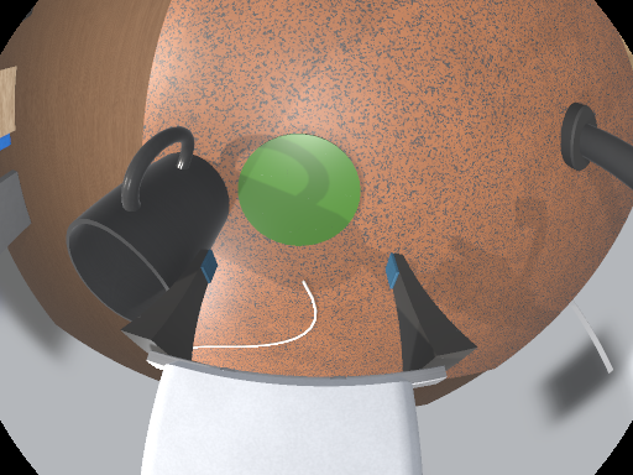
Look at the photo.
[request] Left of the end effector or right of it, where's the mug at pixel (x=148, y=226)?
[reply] Left
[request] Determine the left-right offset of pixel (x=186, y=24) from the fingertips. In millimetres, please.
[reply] Left by 91 millimetres
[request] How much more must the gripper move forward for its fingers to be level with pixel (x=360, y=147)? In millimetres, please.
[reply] 86 millimetres
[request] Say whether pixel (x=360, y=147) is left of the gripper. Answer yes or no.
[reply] No
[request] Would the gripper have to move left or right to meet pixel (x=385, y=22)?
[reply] Right
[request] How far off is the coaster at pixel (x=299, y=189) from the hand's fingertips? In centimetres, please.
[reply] 7.8 centimetres
